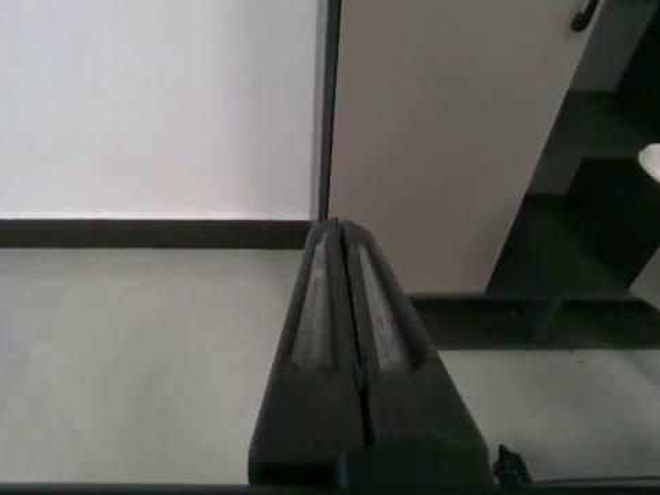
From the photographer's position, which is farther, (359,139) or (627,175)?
(627,175)

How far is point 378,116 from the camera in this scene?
402 mm

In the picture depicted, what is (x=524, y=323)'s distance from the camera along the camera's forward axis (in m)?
0.684

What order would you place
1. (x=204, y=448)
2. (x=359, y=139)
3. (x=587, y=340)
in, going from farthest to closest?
(x=587, y=340), (x=204, y=448), (x=359, y=139)

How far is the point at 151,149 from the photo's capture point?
2.159ft

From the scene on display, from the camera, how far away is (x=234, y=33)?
0.564 meters

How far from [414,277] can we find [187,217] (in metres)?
0.409

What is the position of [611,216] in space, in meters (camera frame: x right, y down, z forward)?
(0.398, -0.044, 0.657)

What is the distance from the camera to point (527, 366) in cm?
66.7

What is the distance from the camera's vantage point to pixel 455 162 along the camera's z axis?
445 mm

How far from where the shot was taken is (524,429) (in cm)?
59.3

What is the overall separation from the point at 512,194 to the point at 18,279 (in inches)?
29.04

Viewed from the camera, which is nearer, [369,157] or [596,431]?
[369,157]

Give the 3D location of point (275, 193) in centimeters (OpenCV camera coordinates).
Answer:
(-9.0, -8.8, 73.6)

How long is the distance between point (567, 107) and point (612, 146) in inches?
3.81

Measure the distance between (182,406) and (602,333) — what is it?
64.2 centimetres

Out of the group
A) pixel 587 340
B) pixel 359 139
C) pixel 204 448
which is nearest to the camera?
pixel 359 139

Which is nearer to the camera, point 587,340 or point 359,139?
point 359,139

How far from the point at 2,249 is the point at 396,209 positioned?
2.279 ft

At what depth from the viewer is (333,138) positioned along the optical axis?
1.342 feet

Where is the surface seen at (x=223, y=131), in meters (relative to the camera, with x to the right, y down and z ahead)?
(-0.157, -0.170, 0.652)

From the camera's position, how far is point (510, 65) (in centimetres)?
38.7

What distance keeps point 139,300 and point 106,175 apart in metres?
0.202
